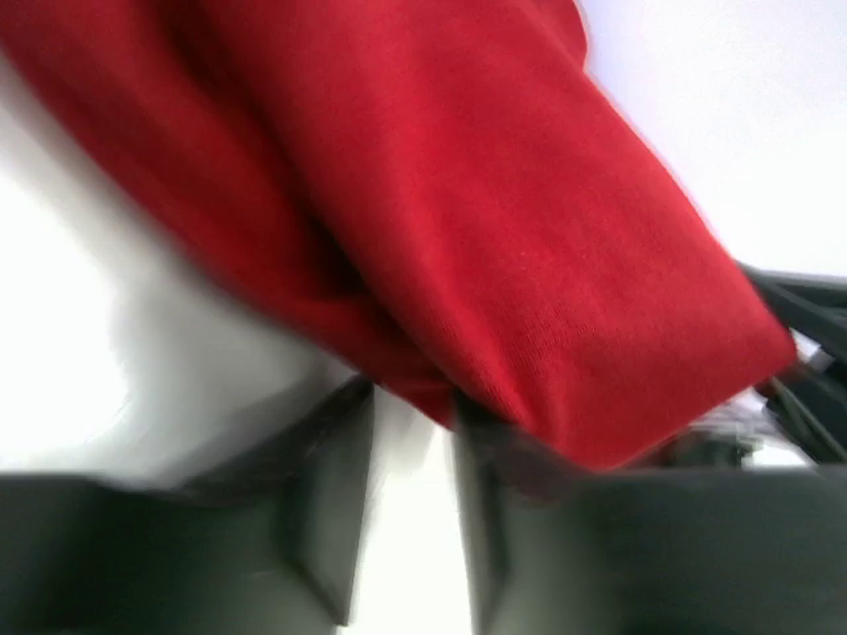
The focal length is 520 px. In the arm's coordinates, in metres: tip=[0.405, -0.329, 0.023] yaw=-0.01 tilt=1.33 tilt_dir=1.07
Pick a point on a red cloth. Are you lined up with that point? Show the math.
Red cloth: at (406, 175)
Going straight down, the gripper lands at: (406, 381)
Gap right in the image ~ -0.038 m
Gap up in the image ~ 0.044 m
Image right, in the arm's axes = (cos(yaw), sin(yaw)) = (cos(-0.01), sin(-0.01)) = (1.000, -0.010)
Image up, in the arm's axes = (-sin(yaw), cos(yaw)) = (0.010, 1.000)
Move = gap right * image right + gap up * image up = -0.038 * (1.000, -0.010) + 0.044 * (0.010, 1.000) = (-0.038, 0.044) m
New position = tip + move = (0.405, -0.329) + (-0.038, 0.044) = (0.367, -0.285) m
Length of the move = sqrt((-0.038)**2 + 0.044**2) = 0.058 m
Lined up (within 0.02 m)? 0.058 >= 0.02, so no
